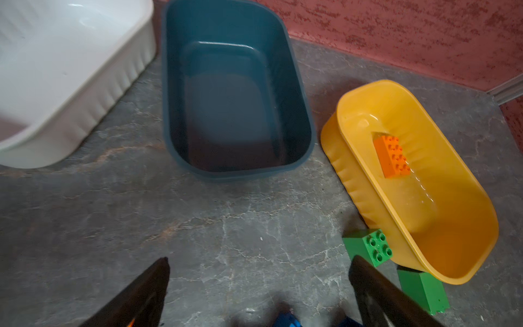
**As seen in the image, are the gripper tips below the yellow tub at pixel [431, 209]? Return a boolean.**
true

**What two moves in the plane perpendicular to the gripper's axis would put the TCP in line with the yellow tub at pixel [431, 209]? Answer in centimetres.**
right by 29; down by 11

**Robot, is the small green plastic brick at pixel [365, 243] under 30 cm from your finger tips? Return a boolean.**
true

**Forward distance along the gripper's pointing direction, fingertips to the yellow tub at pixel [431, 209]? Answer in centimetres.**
17

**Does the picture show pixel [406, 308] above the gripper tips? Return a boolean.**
false

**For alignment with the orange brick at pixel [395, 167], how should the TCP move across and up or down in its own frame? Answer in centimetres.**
right by 22; down by 5

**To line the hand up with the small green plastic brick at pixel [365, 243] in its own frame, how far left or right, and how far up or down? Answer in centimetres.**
right by 13; down by 9

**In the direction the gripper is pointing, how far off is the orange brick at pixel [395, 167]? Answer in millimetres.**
194

